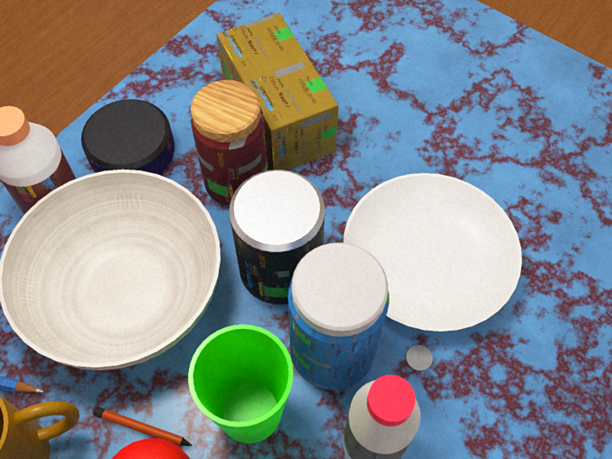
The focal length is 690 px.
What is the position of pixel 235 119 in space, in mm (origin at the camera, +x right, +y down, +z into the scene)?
(-58, -90, 562)

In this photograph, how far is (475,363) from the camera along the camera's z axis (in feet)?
1.919

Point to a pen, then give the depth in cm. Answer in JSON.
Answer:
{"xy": [140, 427], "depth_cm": 55.0}

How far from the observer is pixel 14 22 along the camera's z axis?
69.00 inches

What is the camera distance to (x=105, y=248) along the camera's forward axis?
63.0cm

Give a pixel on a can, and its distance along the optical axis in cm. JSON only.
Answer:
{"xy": [275, 230], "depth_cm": 52.1}

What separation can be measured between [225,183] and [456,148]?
0.240 meters

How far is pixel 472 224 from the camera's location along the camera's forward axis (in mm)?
640

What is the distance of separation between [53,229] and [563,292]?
457 millimetres

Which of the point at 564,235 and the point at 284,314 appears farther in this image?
the point at 564,235

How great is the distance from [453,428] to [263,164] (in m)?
0.279

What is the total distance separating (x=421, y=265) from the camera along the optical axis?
2.051ft

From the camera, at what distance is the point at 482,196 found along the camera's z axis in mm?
635

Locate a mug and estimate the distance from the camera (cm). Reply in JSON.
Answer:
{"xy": [32, 433], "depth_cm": 51.5}

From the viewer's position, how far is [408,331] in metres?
0.599

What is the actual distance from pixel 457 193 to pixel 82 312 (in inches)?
14.00

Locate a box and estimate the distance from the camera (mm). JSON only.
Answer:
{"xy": [281, 90], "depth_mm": 635}

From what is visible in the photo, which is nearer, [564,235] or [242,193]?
[242,193]

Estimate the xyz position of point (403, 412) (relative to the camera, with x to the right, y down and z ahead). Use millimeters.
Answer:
(61, 115, 434)

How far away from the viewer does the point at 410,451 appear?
0.549 meters

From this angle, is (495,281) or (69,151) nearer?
(495,281)
